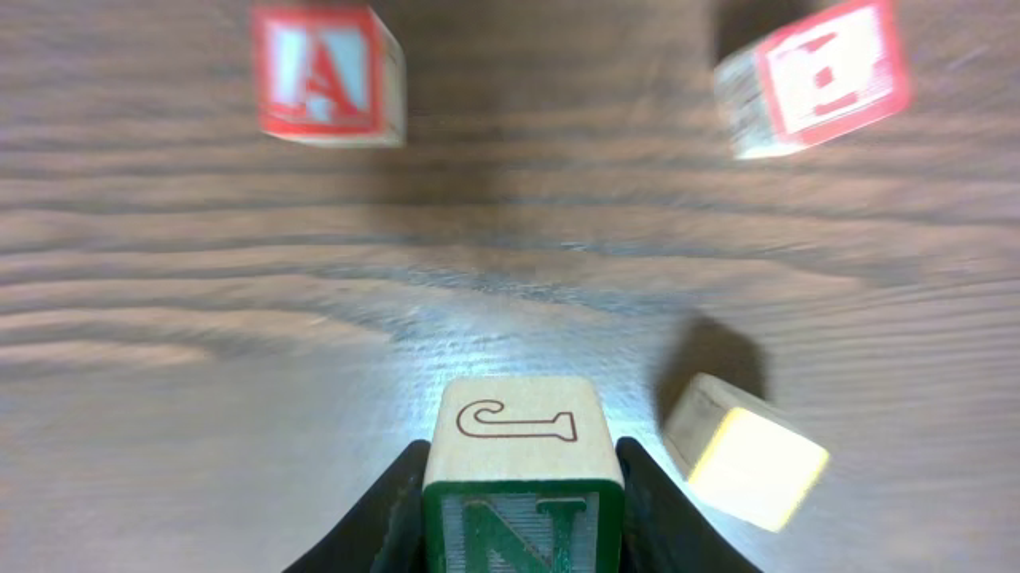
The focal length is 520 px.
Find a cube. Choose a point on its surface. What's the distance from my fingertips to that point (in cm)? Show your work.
Where the fingertips would meet: at (508, 470), depth ≈ 9.5 cm
Cube: at (521, 470), depth ≈ 7.4 cm
Ahead = object depth - fingertip depth = 7.4 - 9.5 = -2.1 cm
Right of the fingertips ≈ 0.2 cm
Down from the fingertips ≈ -0.7 cm
Total distance = √(ahead² + right² + down²) = √((-2.1)² + 0.2² + (-0.7)²) = 2.2 cm
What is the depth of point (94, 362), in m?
0.172
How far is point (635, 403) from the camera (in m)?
0.180
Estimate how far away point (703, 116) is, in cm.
16.1
